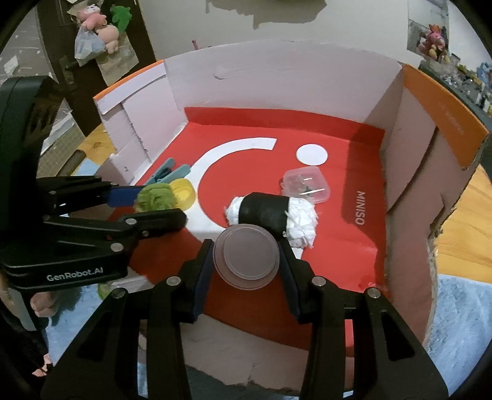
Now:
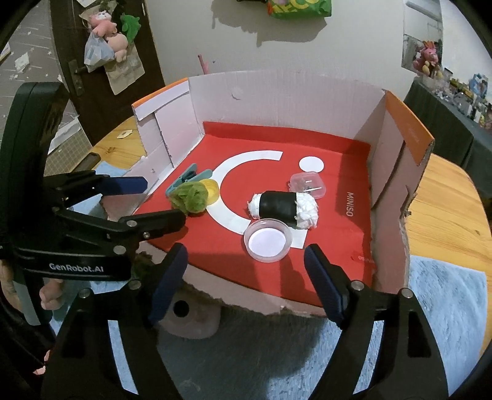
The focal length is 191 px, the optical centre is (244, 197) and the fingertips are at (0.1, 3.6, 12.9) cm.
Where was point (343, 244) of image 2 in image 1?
[349, 264]
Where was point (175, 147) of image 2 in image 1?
[152, 139]
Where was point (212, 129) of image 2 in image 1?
[195, 115]
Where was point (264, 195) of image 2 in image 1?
[247, 199]
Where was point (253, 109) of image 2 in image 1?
[240, 89]
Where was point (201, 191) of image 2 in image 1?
[163, 195]
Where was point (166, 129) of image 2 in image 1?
[138, 120]
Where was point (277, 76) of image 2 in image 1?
[269, 47]
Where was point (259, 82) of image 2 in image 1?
[244, 57]
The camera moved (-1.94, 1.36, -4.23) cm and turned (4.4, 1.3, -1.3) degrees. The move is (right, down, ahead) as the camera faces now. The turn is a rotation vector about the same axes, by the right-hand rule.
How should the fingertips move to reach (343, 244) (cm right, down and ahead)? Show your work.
Same point in image 1: (349, 264)
Lens distortion: too large to triangulate
Depth by eye ≈ 14.7 cm
Right of the camera ≈ 8.6 cm
Down from the camera ≈ 4.1 cm
From the fingertips = (right, down, depth) - fingertips = (8.6, 4.1, 14.7) - (0.1, 3.6, 12.9) = (8.5, 0.5, 1.8) cm
Is that point where the fingertips would close? no
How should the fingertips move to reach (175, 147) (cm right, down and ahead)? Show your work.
Same point in image 1: (152, 139)
Lens distortion: too large to triangulate
Depth by eye ≈ 25.4 cm
Right of the camera ≈ -9.9 cm
Down from the camera ≈ -7.2 cm
From the fingertips = (right, down, depth) - fingertips = (-9.9, -7.2, 25.4) - (0.1, 3.6, 12.9) = (-10.0, -10.8, 12.5) cm
Is that point where the fingertips would close? no
